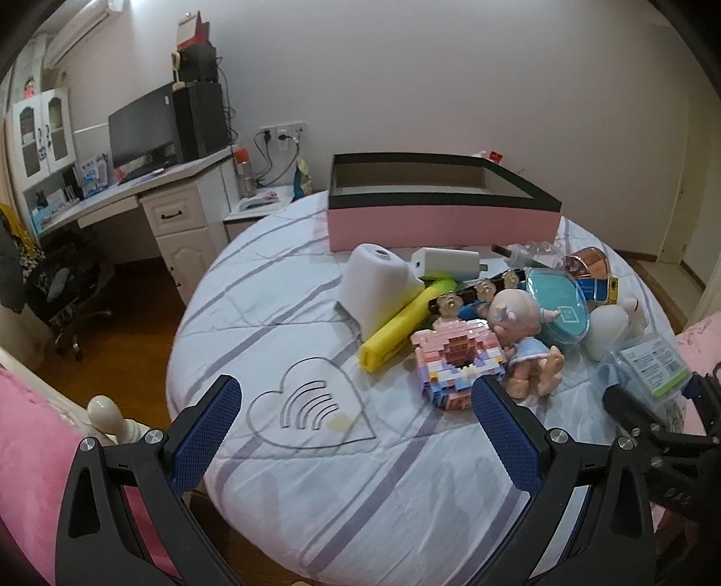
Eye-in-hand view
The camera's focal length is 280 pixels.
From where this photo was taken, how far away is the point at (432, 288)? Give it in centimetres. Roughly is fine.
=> The distance between the lens and the point at (432, 288) is 19 cm.
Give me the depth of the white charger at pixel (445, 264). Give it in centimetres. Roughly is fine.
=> From where the picture was taken, the white charger at pixel (445, 264) is about 20 cm away.
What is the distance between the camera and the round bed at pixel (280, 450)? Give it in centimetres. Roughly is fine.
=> The round bed at pixel (280, 450) has a depth from the camera of 12 cm.
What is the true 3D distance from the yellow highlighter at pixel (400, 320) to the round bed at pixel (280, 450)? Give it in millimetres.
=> Straight-line distance, the yellow highlighter at pixel (400, 320) to the round bed at pixel (280, 450): 101 mm.
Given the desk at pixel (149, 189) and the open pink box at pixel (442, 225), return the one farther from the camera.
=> In this photo, of the desk at pixel (149, 189) and the open pink box at pixel (442, 225), the more distant one is the desk.
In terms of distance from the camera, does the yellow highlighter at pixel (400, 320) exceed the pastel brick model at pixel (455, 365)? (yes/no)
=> Yes
